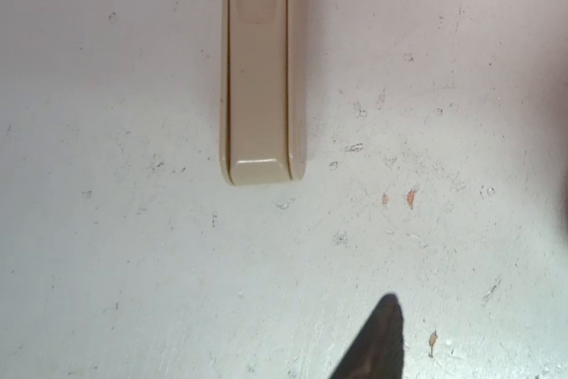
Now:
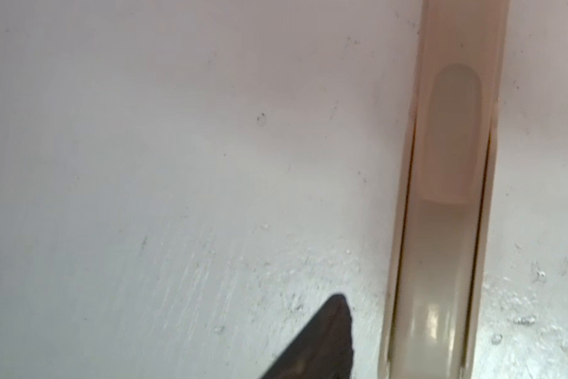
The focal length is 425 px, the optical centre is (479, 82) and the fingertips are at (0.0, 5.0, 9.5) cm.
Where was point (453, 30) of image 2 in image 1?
out of view
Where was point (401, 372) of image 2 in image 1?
[237, 164]
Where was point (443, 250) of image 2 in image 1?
[260, 61]
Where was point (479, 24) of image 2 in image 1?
out of view
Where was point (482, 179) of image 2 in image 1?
[285, 9]
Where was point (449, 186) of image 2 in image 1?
[259, 11]
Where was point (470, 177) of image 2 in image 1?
[275, 2]
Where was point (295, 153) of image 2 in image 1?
[145, 40]
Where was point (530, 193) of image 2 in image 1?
[344, 51]
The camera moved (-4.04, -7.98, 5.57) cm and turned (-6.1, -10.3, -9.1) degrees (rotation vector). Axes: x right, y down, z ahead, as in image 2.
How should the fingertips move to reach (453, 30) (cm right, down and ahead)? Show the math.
Same point in image 1: out of view, so can't triangulate
Depth by eye ≈ 11.5 cm
Right of the camera = (x - centre x) · depth / focal length = (453 - 479) · 11.5 / 425 = -0.7 cm
Down from the camera = (y - centre y) · depth / focal length = (30 - 82) · 11.5 / 425 = -1.4 cm
From the fingertips = (right, down, depth) - fingertips = (-0.7, -1.4, 11.5) - (0.0, 5.0, 9.5) = (-0.7, -6.4, 2.0) cm
Between the fingers? no
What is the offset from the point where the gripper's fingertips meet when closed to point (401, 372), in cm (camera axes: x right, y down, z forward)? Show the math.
Same point in image 1: (237, 164)
Lens distortion: small
Corrected for the turn = (237, 164) rotated by (6.1, 10.3, 9.1) degrees = (326, 83)
Disparity in y = 83 - 372 = -289 px
Pixels from centre = 83 - 82 = 1 px
Depth = (focal length · move down - pixels from centre · move ahead) / disparity = (425 · (-7.98) - 1 · 5.57) / (-289) = (-3391.5 - 5.57) / (-289) = -3397.07 / (-289) = 11.8 cm
Right of the camera ≈ -2.2 cm
Down from the camera ≈ 7.6 cm
From the fingertips = (right, down, depth) - fingertips = (-2.2, 7.6, 11.8) - (0.0, 5.0, 9.5) = (-2.2, 2.6, 2.3) cm
Between the fingers? no
